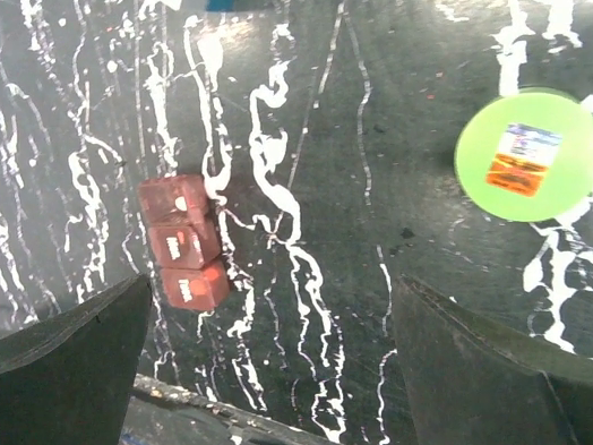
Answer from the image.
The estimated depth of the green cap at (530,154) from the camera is 16.7cm.
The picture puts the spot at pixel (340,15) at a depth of 19.9cm.
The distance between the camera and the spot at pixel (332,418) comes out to 29.3cm.
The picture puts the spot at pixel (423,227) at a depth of 21.6cm.
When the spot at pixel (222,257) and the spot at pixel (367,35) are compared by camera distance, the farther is the spot at pixel (222,257).
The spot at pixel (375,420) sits 27.5cm from the camera.
